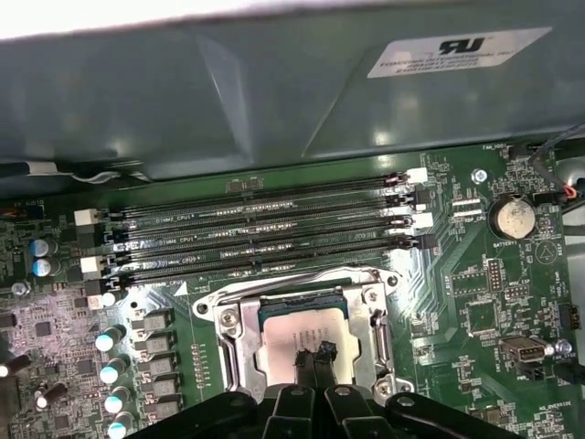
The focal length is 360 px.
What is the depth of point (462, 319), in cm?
18.7
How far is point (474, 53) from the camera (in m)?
0.072
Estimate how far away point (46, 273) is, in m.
0.163
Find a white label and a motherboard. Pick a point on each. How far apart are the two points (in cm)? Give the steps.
White label: at (472, 50), depth ≈ 7.0 cm
Motherboard: at (111, 273), depth ≈ 16.3 cm
Difference in the image plane ≈ 13.0 cm
Depth difference = 16.3 - 7.0 = 9.3 cm
Distance = √(difference in the image plane² + depth difference²) = √(13.0² + 9.3²) = 16.0 cm
